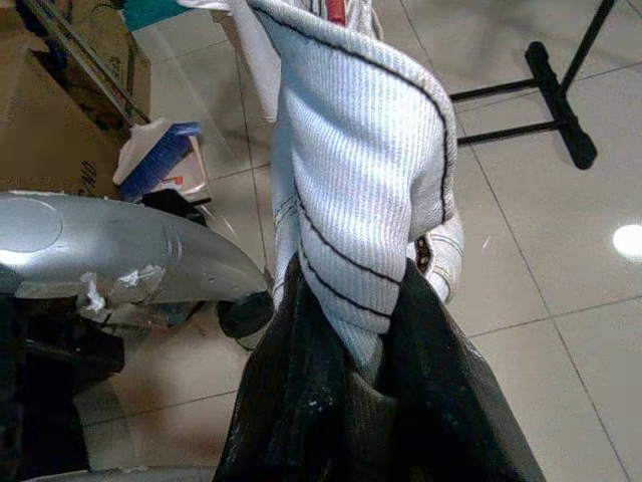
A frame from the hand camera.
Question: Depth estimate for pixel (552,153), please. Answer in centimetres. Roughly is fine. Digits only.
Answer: 95

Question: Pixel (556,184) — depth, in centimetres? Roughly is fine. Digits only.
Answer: 92

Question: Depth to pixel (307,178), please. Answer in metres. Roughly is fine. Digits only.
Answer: 0.06

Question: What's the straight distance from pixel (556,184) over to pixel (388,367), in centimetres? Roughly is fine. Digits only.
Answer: 101

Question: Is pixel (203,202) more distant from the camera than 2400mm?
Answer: no

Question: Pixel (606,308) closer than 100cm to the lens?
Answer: yes

